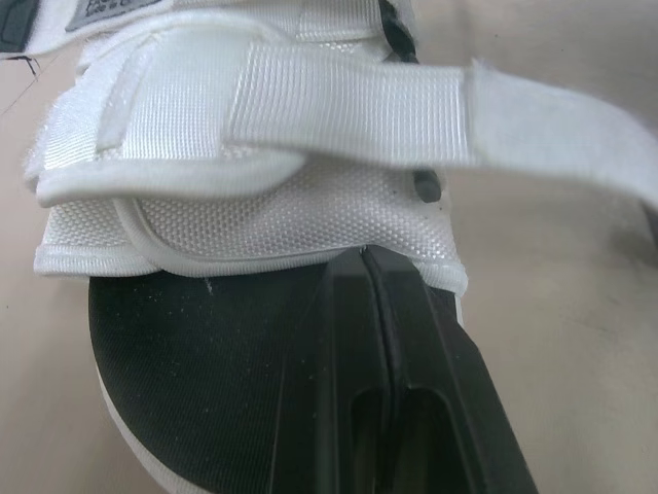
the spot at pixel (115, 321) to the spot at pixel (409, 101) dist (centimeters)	9
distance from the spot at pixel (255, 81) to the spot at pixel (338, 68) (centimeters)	2
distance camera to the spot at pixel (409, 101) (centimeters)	9
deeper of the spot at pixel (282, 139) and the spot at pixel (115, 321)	spot at pixel (115, 321)
